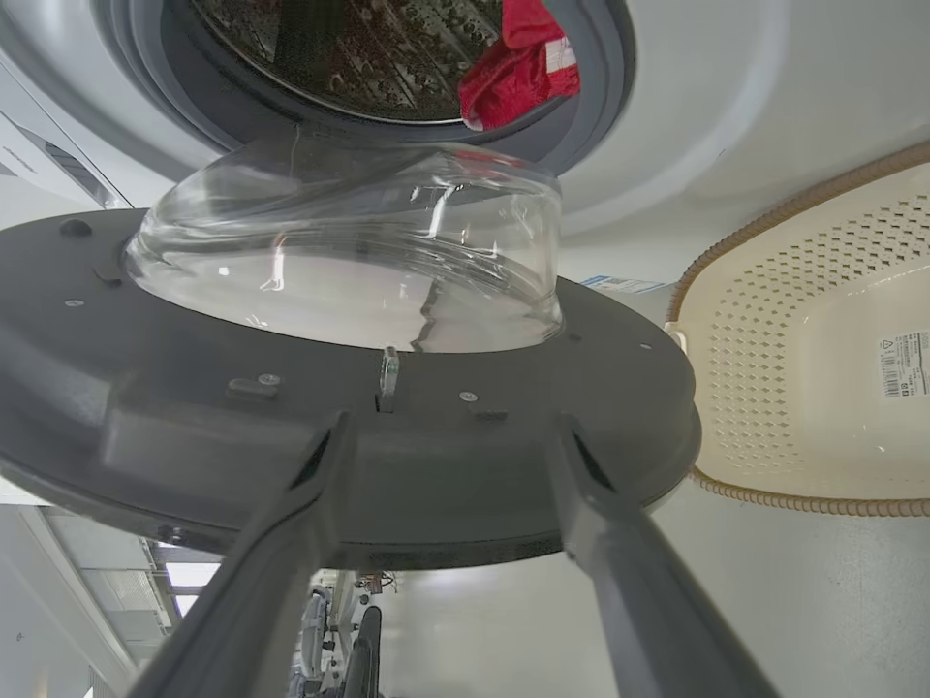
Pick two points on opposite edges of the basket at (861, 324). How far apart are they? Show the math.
Physical span ≈ 23.5 cm
Opposite edges: (861, 168), (861, 515)
Span in pixels = 515 - 168 = 347 px
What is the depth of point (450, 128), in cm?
46.1
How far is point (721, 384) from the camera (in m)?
0.48
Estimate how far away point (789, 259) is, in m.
0.43
